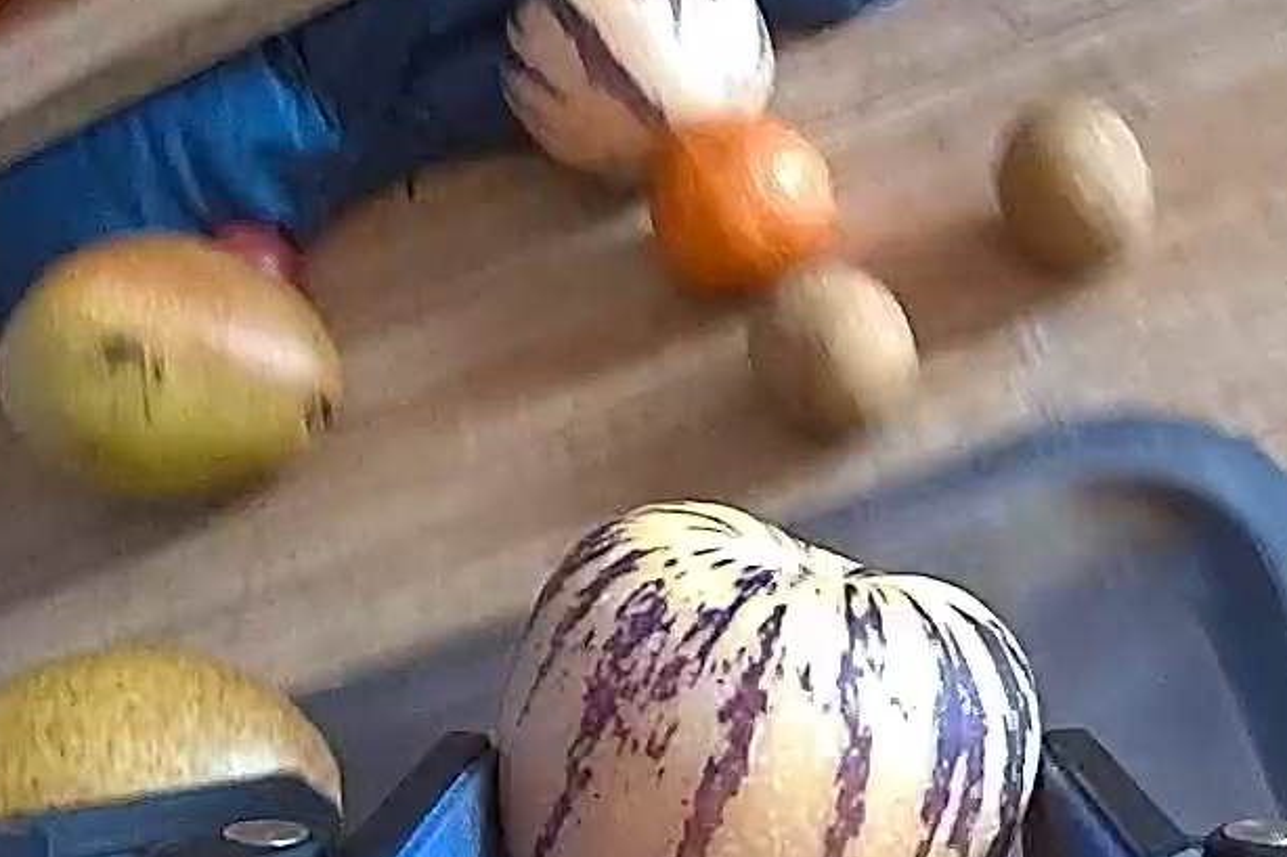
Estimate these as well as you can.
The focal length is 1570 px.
If the camera were centred on the small orange seen at <743, 189> and should pan to centre the small brown round fruit seen at <1067, 181>, which pan direction would be an error, right or left?
Answer:
Left
Leave the rightmost of the two items and take the other. Which one gets taken, the small orange seen at <743, 189> or the big yellow fruit seen at <160, 369>?
Answer:
The big yellow fruit
Would the small brown round fruit seen at <1067, 181> be left of centre in a horizontally flipped copy of this image?
Answer:
Yes
After setting the jaws for the small brown round fruit seen at <1067, 181> and then reaching for the big yellow fruit seen at <160, 369>, is the jaw gap too wide or too narrow?
Answer:
Too narrow
Is the big yellow fruit seen at <160, 369> most distant from the left or right edge of the photo?
Answer:
Right
